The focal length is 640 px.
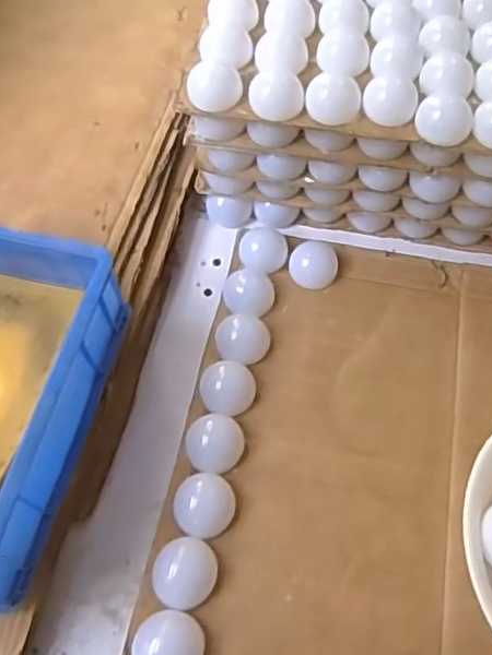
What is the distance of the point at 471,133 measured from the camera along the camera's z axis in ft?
2.309

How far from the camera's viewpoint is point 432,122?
703mm

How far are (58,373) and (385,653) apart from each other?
422 millimetres

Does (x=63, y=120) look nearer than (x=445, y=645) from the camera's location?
No

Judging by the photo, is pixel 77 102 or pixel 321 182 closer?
pixel 321 182

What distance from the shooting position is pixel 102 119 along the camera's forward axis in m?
0.920

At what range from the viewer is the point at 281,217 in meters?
0.876

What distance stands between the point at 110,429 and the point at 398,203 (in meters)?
0.464

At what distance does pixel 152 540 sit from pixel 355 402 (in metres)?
0.275

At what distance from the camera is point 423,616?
66.6 cm

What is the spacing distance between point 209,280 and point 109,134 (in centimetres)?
25.7

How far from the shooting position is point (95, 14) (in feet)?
3.387

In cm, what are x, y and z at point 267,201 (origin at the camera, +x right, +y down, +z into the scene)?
(3.2, -17.8, 87.2)

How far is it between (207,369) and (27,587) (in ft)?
0.924

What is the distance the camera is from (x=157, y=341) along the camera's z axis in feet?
2.724

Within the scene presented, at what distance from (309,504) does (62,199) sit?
0.498m

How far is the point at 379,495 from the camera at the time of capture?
722 mm

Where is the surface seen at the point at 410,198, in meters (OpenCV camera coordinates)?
(0.218, -0.172, 0.806)

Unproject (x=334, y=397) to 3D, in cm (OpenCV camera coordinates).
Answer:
(11.0, 8.3, 78.0)

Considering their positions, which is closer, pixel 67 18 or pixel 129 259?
pixel 129 259

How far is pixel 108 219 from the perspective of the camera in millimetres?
833

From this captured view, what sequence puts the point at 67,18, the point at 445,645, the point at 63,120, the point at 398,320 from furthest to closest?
1. the point at 67,18
2. the point at 63,120
3. the point at 398,320
4. the point at 445,645

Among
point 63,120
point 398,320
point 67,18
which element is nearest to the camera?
point 398,320
